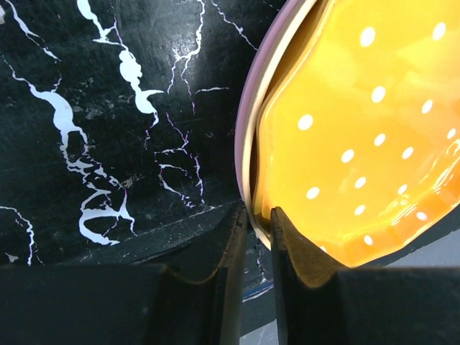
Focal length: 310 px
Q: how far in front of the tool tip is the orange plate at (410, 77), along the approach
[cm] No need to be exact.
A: 6 centimeters
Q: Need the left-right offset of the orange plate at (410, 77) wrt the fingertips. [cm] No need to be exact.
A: 8 centimeters right
